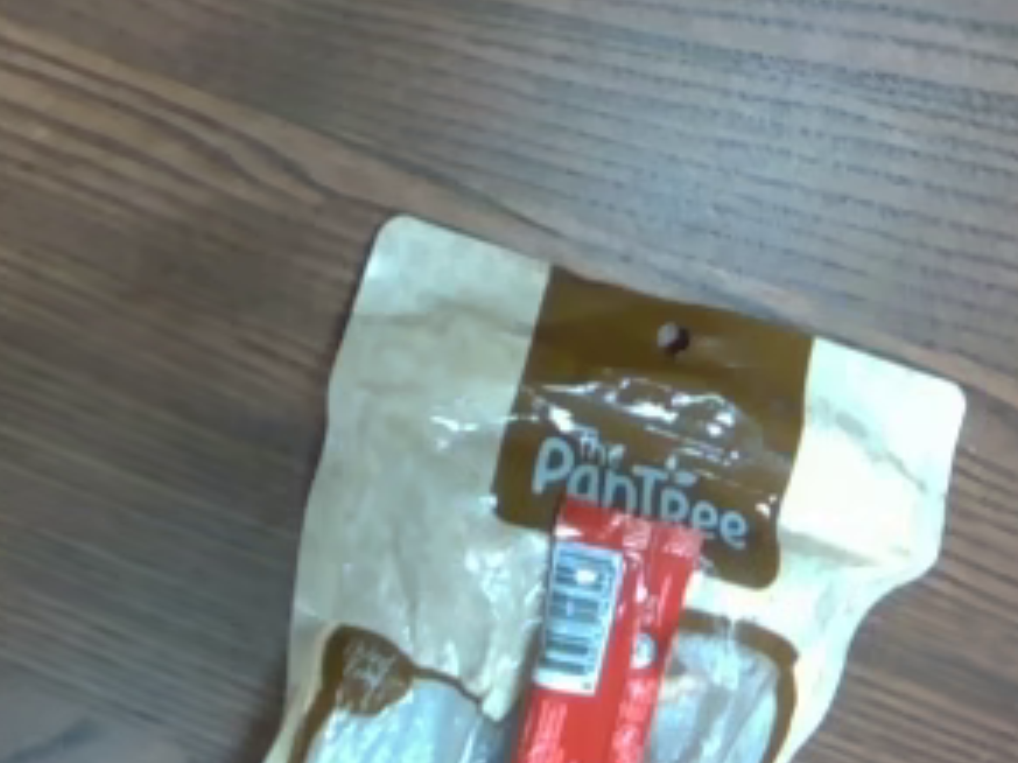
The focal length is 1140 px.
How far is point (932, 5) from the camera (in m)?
0.286
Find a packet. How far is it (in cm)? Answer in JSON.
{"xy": [536, 386], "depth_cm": 27.0}
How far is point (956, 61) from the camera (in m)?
0.287
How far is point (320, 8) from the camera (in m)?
0.286
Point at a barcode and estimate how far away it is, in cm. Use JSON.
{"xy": [582, 568], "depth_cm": 25.8}
